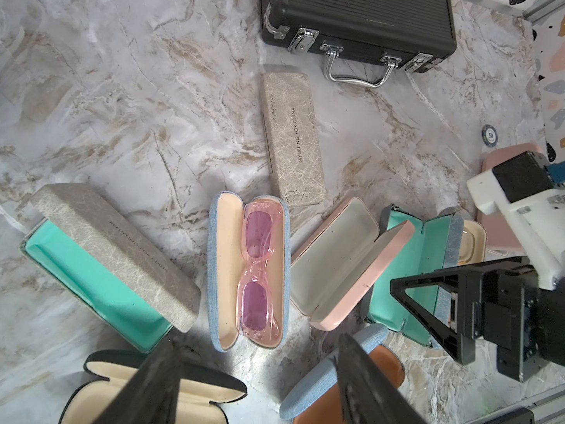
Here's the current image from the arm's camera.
**Question:** Distance between end-effector fingertips and the denim case at (225, 272)? Roughly is fine. Tell me briefly.
**Answer:** Looks like 210 millimetres.

